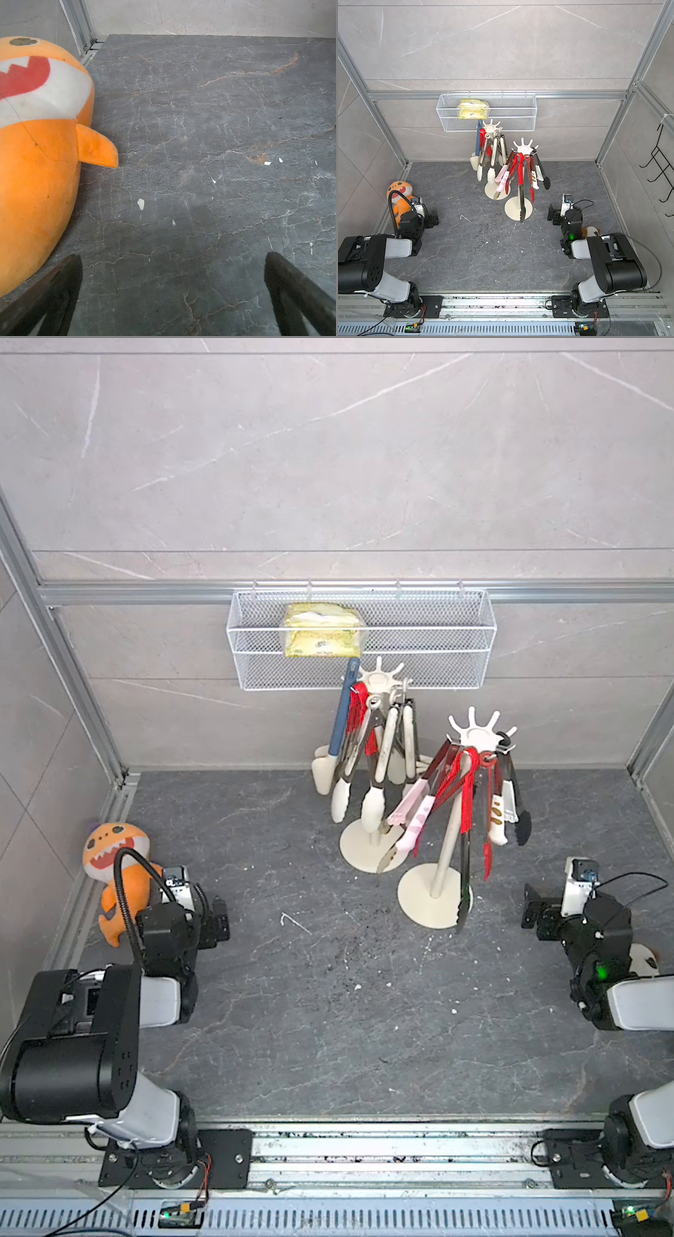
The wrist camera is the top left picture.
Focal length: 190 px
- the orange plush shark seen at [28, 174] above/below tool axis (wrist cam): 2 cm up
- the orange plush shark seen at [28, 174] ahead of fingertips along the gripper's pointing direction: 5 cm
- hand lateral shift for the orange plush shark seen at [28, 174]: 10 cm to the left
